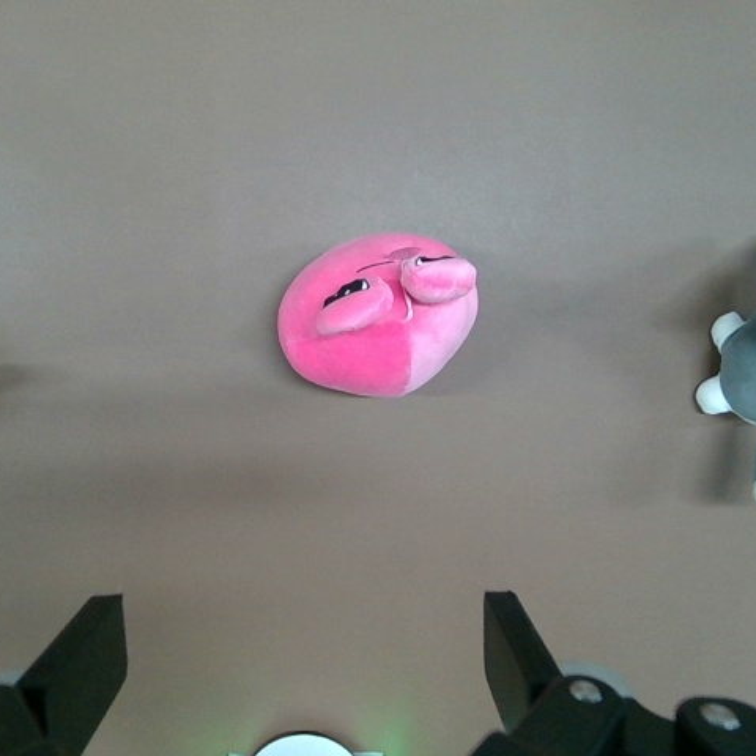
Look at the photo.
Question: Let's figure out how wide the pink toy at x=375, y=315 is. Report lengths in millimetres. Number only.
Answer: 181

